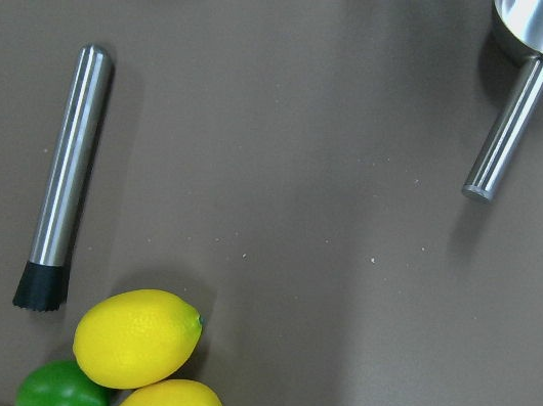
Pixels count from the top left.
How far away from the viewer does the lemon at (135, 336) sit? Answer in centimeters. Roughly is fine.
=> 31 centimeters
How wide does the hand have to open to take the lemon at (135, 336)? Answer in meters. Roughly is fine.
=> 0.08 meters
